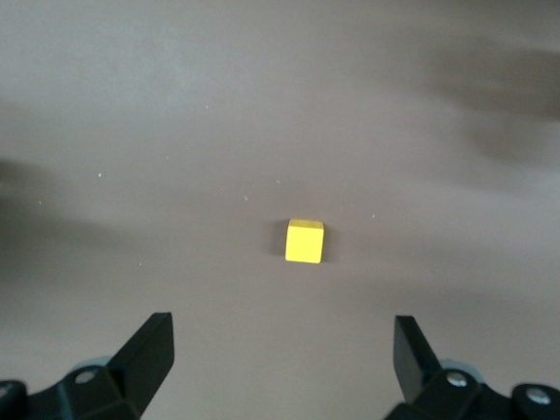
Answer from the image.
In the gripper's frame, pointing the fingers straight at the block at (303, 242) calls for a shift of 2 mm to the right and 57 mm down.
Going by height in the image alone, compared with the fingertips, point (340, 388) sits lower.
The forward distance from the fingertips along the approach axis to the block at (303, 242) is 356 mm.
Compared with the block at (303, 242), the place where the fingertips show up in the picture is lower.
